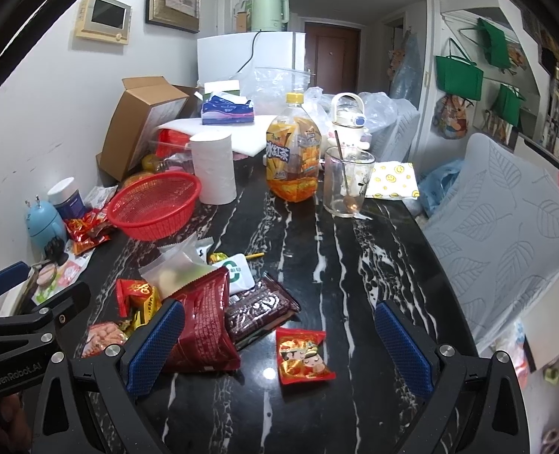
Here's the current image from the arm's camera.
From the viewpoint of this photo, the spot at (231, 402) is 0.167 m away.
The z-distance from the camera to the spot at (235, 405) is 0.164 m.
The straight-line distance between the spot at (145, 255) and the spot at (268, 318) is 0.225 m.
